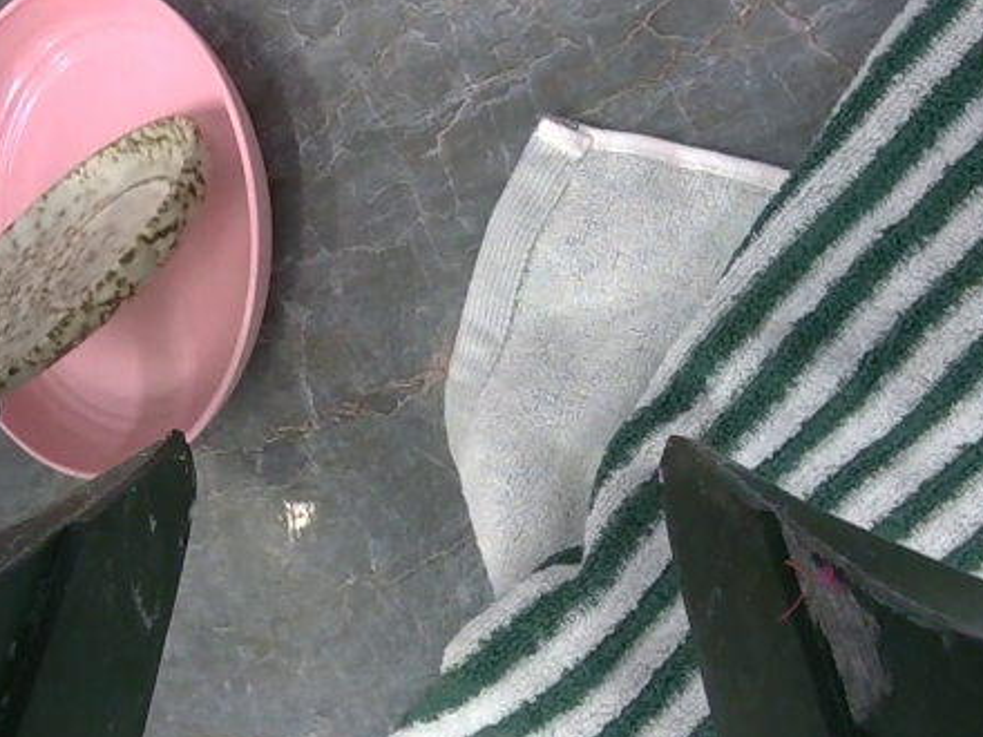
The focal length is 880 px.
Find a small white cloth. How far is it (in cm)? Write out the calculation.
Location: (613, 233)
Edges: (467, 497), (667, 142)
Size in pixels = √((667 − 467)² + (497 − 142)²) = 407 px
True size ≈ 11.9 cm
Depth = focal length × true size ÷ size in pixels = 880 × 11.9 ÷ 407 = 25.7 cm
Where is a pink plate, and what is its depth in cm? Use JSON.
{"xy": [88, 59], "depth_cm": 36.0}
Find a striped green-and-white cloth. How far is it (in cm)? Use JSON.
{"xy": [921, 349], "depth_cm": 21.1}
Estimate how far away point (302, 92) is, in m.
0.319
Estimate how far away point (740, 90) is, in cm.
24.2
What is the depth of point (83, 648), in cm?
10.3
